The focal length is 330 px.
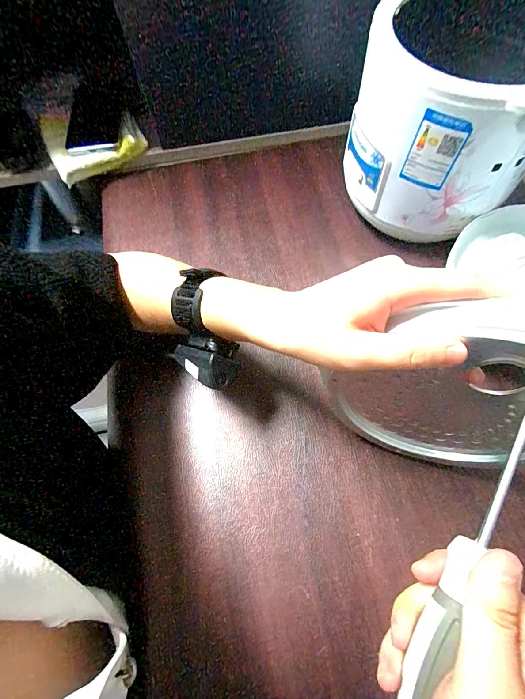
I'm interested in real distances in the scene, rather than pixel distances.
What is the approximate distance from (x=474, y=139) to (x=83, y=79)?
51.9cm

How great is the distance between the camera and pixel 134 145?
534mm

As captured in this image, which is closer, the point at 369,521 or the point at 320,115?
the point at 369,521

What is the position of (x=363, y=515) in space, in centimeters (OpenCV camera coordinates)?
(10.0, 16.9, 30.5)

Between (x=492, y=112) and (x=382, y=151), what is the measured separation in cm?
10.0

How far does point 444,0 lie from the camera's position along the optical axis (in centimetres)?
39.0

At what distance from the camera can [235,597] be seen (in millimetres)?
278

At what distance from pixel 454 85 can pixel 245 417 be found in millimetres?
357

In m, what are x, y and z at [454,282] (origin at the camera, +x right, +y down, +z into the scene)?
(0.102, -0.031, 0.178)

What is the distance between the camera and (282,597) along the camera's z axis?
0.275m

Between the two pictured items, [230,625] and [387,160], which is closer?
[230,625]

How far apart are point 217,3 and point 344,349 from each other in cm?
49.3

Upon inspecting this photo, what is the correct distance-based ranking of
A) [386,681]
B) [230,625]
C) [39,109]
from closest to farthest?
[386,681]
[230,625]
[39,109]

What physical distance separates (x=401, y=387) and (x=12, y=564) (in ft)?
0.817

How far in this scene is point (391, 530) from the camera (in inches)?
11.69

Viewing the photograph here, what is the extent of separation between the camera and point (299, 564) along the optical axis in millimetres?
287

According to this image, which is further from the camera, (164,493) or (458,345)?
(164,493)

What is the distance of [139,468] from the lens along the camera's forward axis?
330 millimetres

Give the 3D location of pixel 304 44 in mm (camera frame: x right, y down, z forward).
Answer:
(65, -428, 548)

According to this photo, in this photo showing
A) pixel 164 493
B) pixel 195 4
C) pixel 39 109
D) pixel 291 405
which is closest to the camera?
pixel 164 493

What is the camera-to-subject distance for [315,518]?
0.307 meters

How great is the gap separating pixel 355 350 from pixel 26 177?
59.8 centimetres

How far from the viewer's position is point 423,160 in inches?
14.08
